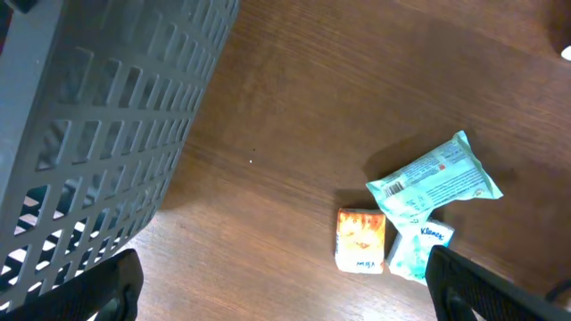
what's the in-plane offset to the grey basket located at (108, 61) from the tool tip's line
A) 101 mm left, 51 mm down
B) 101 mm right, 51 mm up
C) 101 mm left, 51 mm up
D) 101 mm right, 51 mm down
C
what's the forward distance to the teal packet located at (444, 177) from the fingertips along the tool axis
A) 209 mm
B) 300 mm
A
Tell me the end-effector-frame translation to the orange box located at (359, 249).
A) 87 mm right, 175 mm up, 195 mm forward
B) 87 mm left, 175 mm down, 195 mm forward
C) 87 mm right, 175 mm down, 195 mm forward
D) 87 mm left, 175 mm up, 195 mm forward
C
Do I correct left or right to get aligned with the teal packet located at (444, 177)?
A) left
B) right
B
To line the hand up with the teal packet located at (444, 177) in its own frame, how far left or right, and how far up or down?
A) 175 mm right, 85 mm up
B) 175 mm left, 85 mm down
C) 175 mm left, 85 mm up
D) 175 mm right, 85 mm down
D
